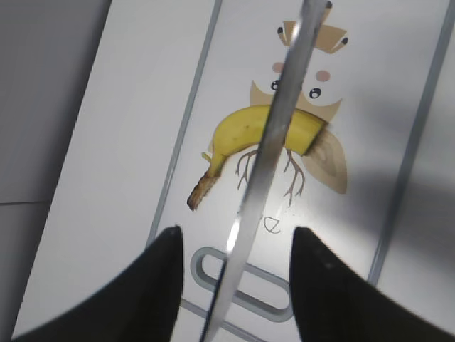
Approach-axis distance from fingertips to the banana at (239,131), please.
Approx. 8.6 in.

